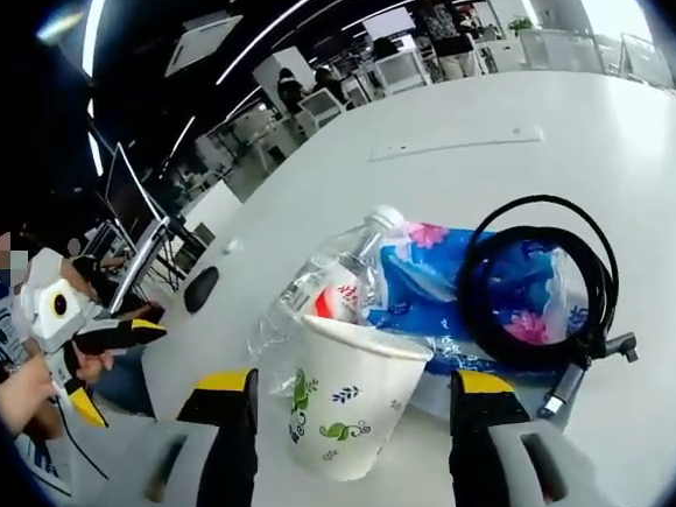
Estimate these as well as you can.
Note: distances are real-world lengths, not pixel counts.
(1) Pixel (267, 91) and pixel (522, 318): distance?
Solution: Around 584.5 cm.
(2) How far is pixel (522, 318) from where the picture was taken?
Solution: Around 11.3 cm.
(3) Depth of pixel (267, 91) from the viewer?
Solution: Around 438.9 cm.
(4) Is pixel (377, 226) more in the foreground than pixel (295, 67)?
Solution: Yes.
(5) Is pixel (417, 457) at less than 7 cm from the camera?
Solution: No.
